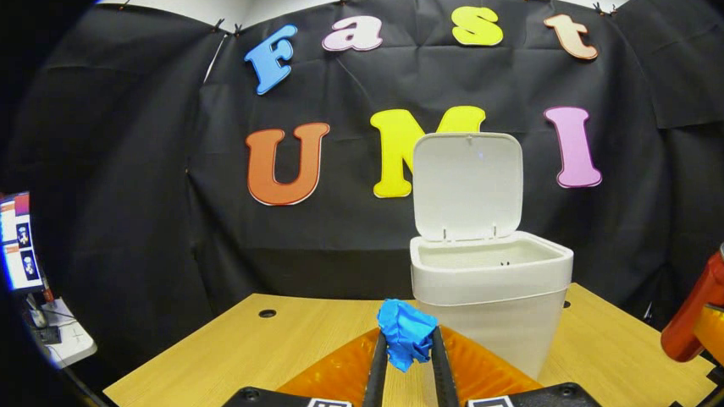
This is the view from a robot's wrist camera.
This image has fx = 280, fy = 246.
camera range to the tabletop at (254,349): 18.3 inches
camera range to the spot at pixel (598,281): 23.6 inches
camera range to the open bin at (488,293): 9.0 inches
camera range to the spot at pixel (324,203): 30.6 inches
